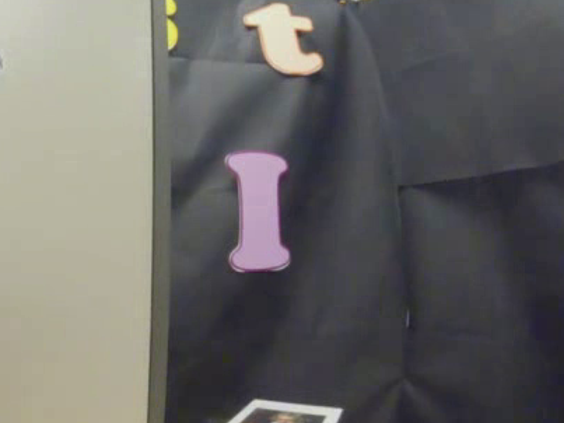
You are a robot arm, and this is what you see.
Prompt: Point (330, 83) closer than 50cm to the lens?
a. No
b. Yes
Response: a.

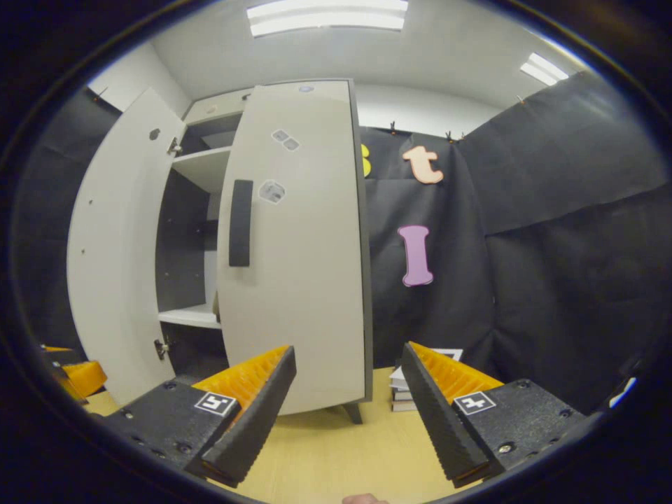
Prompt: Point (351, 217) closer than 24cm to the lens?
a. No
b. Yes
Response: a.

